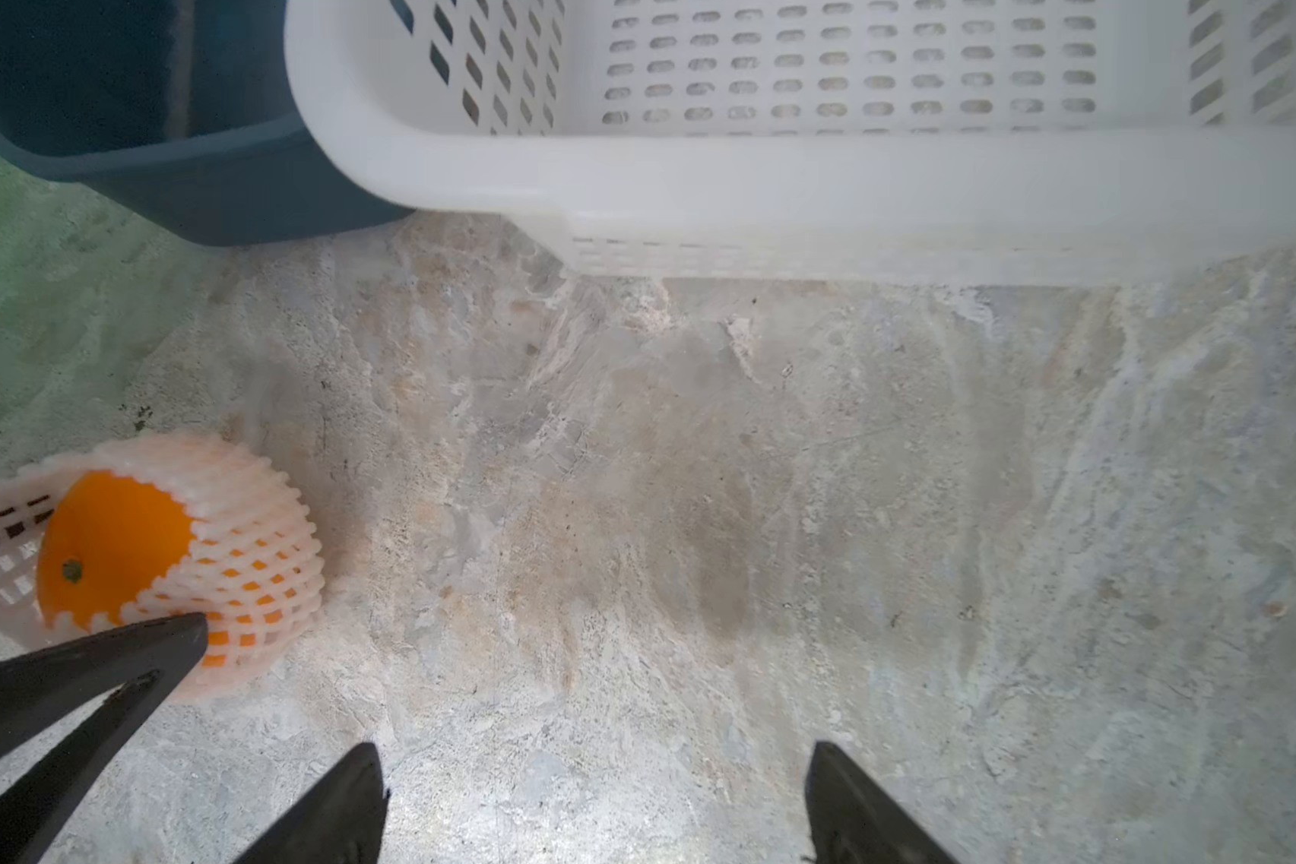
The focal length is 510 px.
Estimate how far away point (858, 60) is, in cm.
18.9
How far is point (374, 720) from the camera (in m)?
0.20
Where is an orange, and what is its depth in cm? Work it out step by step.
Pixel: (116, 539)
Edges: (42, 613), (158, 489)
Size in the image = sqrt((158 - 42)^2 + (613 - 489)^2) = 170 px
Actual size: about 5.2 cm
Depth = focal length * actual size / size in the image = 510 * 5.2 / 170 = 15.6 cm
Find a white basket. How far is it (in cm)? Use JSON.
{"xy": [815, 188], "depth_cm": 8.5}
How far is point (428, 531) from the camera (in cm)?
20.1
